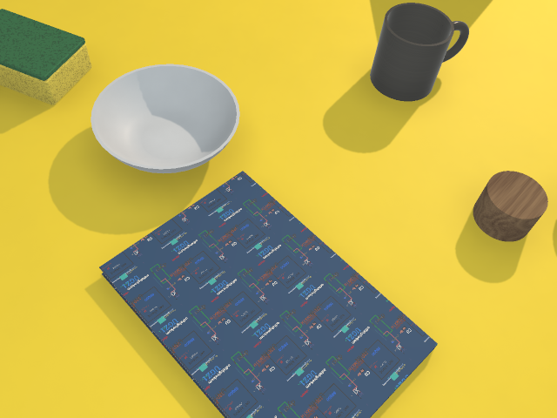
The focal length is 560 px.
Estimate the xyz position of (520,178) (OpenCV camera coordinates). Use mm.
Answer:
(226, -28, 517)

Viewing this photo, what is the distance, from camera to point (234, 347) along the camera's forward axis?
1.412 feet

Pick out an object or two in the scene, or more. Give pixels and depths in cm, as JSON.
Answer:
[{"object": "bowl", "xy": [165, 117], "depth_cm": 57.8}, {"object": "sponge", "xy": [40, 57], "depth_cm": 56.5}, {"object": "mug", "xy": [411, 61], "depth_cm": 57.8}, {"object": "cylinder", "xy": [510, 205], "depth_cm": 49.8}]

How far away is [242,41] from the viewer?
0.664 m

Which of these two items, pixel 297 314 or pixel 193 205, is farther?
pixel 193 205

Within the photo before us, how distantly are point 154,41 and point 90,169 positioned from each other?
0.200m

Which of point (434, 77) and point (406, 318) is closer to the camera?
point (406, 318)

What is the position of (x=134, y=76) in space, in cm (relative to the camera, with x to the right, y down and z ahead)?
(-14.6, -13.5, 56.5)

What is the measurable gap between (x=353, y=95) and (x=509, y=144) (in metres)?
0.175

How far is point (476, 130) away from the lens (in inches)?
23.77

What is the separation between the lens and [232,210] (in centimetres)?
50.6

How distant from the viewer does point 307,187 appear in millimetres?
542

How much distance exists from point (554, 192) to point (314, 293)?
0.280 meters

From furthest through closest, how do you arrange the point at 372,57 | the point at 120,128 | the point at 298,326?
1. the point at 372,57
2. the point at 120,128
3. the point at 298,326

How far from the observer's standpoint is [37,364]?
425 millimetres

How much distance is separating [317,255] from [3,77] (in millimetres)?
378

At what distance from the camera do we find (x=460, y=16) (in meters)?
0.724

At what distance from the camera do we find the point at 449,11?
0.728 meters
